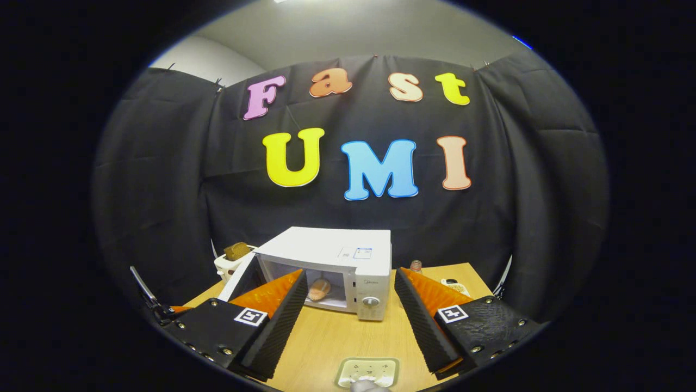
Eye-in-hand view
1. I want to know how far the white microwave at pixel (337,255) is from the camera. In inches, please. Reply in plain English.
The white microwave at pixel (337,255) lies at roughly 17.7 inches from the camera.
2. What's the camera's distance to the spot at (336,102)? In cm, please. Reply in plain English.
The z-distance from the camera to the spot at (336,102) is 75.6 centimetres.
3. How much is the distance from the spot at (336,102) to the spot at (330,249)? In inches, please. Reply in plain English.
The straight-line distance between the spot at (336,102) and the spot at (330,249) is 30.3 inches.
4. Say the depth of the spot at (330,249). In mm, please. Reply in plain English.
Looking through the camera, the spot at (330,249) is about 491 millimetres away.
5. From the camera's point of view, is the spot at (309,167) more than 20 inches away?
yes
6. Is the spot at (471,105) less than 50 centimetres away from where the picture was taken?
no
